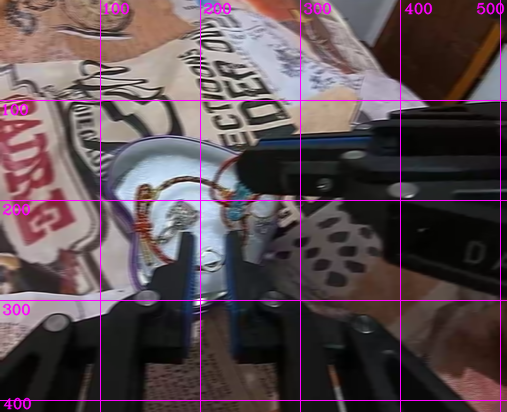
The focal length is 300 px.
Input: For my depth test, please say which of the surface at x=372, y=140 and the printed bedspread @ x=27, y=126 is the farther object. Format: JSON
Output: {"value": "printed bedspread @ x=27, y=126"}
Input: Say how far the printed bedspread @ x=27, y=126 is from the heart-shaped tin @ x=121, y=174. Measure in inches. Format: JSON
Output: {"value_in": 3.7}
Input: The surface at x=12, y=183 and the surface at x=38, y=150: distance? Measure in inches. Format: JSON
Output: {"value_in": 1.2}
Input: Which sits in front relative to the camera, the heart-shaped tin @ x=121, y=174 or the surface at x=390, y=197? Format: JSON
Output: {"value": "surface at x=390, y=197"}
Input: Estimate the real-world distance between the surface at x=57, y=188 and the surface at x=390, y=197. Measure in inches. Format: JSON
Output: {"value_in": 7.1}
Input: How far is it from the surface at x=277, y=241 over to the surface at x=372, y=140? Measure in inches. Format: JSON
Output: {"value_in": 4.0}
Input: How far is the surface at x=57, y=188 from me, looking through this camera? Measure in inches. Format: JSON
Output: {"value_in": 6.2}
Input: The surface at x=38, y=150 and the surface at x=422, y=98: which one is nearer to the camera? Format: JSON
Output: {"value": "surface at x=38, y=150"}
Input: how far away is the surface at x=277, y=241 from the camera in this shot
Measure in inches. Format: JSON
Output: {"value_in": 7.4}
